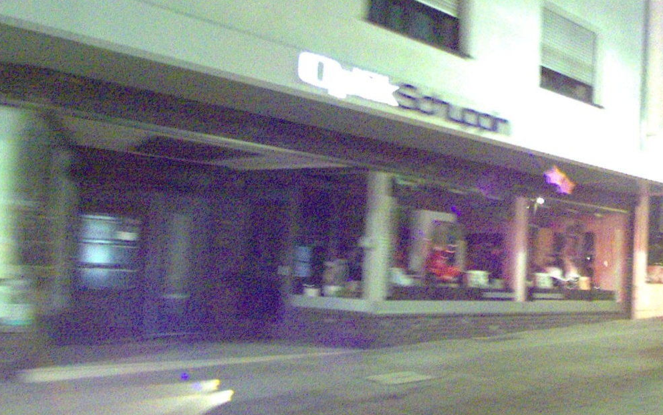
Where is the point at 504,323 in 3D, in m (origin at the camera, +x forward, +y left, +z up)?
(11.05, -2.96, -1.90)

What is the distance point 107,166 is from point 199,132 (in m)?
2.48

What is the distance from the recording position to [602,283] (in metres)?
14.1

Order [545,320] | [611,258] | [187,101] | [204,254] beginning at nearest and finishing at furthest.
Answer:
[187,101] → [204,254] → [545,320] → [611,258]

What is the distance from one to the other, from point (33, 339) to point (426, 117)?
5.05 meters

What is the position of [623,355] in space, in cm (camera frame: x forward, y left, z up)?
(870, -399, -193)

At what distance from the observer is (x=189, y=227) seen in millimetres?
10446

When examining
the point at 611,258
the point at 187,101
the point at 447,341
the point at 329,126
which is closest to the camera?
the point at 187,101

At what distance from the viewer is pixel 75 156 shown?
9.37m

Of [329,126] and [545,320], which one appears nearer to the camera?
[329,126]

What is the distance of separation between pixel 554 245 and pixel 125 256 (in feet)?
27.2

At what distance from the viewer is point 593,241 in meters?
14.3

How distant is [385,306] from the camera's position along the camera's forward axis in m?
9.48

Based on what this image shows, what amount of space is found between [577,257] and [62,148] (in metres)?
10.3

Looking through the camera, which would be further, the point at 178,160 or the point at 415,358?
the point at 178,160

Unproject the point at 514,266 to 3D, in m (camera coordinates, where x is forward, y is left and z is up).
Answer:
(11.79, -3.32, -1.01)

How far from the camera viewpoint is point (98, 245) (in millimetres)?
9508

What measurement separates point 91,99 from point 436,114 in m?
4.03

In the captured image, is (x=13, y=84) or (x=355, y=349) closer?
(x=13, y=84)

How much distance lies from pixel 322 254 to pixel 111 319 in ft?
27.9

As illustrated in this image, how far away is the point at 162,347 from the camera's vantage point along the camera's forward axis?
8.42 metres

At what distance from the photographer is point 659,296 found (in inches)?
559

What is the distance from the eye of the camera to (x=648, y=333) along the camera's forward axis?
1101 cm
